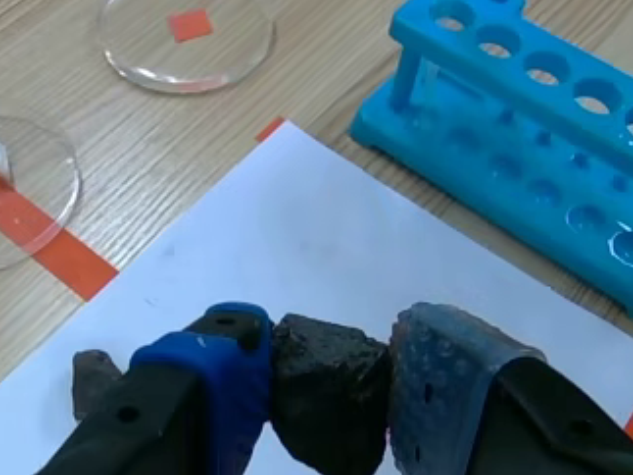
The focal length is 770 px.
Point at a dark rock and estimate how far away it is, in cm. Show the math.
Location: (330, 371)
Endpoints: (273, 401), (387, 401)
Span in the image = 387 - 273 = 114 px
Real span ≈ 2.1 cm
Depth = focal length * real span / span in the image = 770 * 2.1 / 114 = 14.2 cm
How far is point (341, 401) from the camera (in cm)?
14.0
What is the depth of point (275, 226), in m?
0.349
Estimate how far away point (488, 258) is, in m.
0.342
